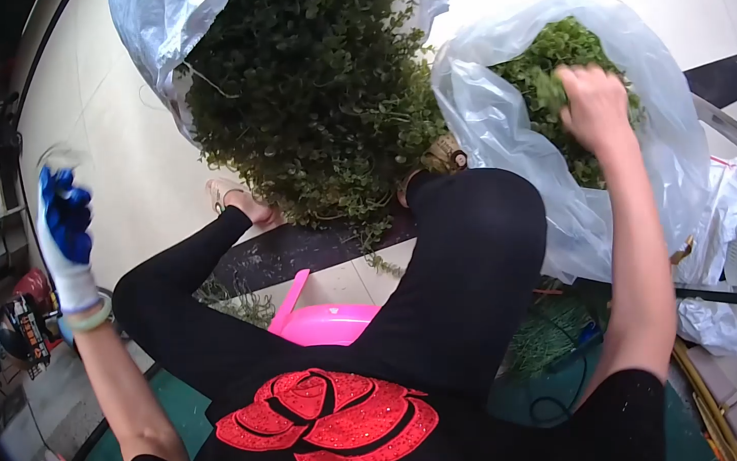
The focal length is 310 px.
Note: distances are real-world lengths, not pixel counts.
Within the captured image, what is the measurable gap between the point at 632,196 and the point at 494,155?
17.5 cm

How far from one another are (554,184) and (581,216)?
0.083 metres

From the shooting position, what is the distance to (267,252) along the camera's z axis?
2.707 ft

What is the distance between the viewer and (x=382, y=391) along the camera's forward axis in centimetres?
24.9

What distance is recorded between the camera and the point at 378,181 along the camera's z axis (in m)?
0.646

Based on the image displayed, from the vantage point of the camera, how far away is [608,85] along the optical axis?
248mm

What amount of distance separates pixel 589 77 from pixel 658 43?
11.4 centimetres

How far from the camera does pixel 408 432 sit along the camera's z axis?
0.653 ft

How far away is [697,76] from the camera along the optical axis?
42.8 centimetres

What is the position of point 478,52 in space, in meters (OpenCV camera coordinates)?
(0.127, -0.214, 0.316)

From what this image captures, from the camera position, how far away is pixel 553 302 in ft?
2.197

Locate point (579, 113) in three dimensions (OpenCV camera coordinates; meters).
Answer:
(0.232, -0.127, 0.272)

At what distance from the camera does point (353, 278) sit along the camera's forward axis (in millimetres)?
800

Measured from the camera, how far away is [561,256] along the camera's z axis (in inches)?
16.13

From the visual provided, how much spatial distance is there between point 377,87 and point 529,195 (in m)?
0.364

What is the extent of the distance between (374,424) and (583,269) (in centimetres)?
39.3

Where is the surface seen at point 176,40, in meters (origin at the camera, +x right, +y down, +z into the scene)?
(-0.202, -0.177, 0.227)

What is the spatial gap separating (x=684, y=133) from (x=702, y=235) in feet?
0.851
